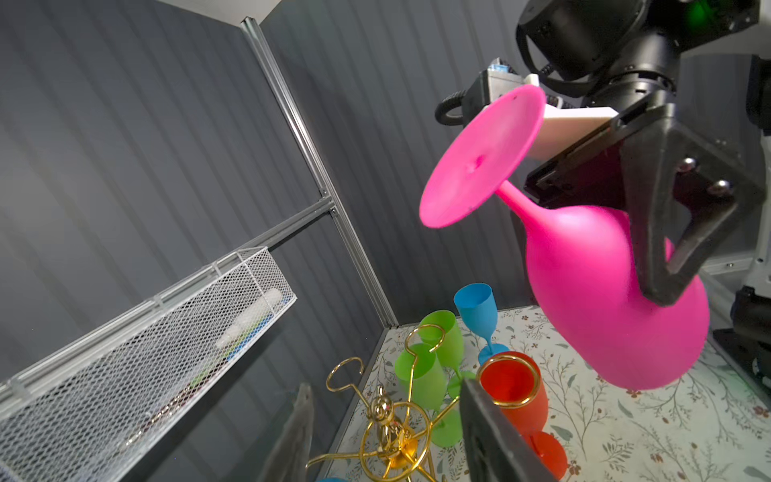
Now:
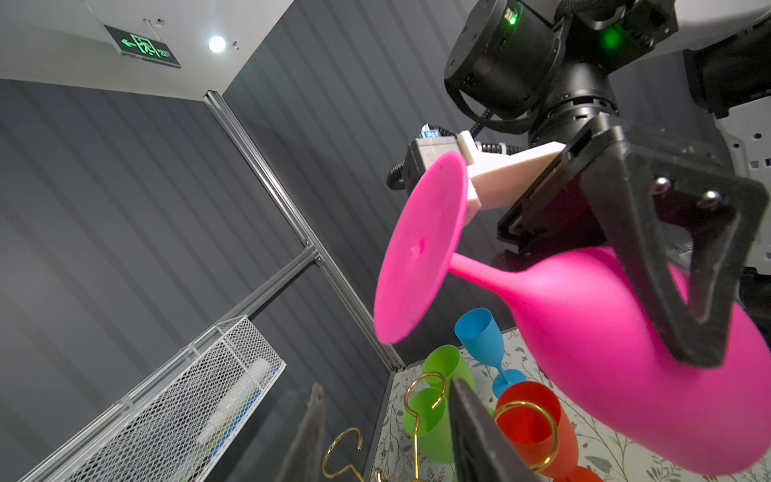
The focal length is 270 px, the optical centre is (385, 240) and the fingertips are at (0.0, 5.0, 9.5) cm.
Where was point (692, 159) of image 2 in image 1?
[720, 149]
